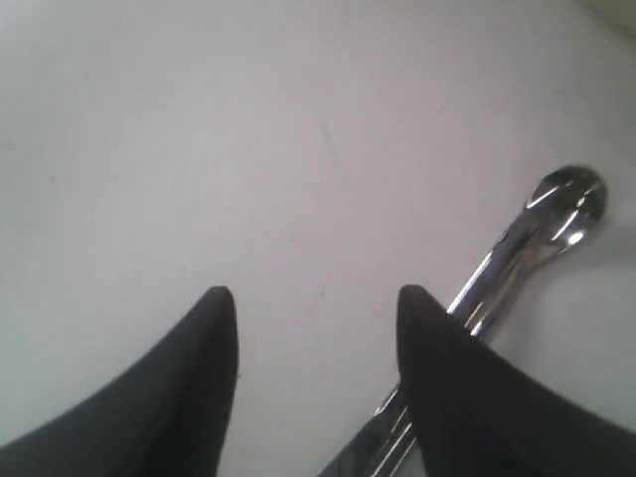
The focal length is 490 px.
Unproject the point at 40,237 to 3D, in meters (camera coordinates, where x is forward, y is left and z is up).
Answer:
(0.266, 0.149, -0.010)

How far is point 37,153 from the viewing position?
0.916ft

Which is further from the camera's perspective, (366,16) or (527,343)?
(366,16)

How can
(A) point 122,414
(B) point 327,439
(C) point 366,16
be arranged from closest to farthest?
(A) point 122,414 < (B) point 327,439 < (C) point 366,16

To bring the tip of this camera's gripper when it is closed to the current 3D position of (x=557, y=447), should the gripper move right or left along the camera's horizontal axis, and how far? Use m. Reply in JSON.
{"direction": "right", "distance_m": 0.030}

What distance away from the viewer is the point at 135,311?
0.25 m

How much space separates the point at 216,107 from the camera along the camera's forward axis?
27.3cm

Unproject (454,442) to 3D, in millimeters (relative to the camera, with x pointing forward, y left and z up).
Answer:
(64, -18, -29)

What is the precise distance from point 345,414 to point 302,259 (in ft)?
0.24

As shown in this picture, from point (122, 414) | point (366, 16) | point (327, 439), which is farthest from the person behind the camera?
point (366, 16)

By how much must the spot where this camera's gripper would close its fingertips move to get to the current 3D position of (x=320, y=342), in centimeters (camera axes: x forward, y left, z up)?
(11.4, -0.2, -2.8)

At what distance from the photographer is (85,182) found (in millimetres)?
271

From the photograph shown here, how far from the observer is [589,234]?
0.23 meters

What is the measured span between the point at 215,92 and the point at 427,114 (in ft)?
0.39

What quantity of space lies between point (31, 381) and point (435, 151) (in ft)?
0.77

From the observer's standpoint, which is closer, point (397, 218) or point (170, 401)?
point (170, 401)

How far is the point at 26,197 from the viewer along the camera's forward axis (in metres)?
0.27

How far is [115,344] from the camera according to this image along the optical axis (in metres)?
0.25

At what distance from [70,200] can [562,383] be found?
0.859ft

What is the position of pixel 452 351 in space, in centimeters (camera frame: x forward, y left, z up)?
(8.9, -2.4, -2.4)

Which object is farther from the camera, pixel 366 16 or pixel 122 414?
pixel 366 16

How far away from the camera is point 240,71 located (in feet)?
0.91

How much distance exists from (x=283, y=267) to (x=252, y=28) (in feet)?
0.46

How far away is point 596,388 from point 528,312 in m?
0.04

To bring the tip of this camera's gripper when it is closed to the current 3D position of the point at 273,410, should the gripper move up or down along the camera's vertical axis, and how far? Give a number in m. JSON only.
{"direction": "down", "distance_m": 0.058}

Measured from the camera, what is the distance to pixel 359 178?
25.3 cm

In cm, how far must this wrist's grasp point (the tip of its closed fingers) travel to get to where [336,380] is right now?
11.7
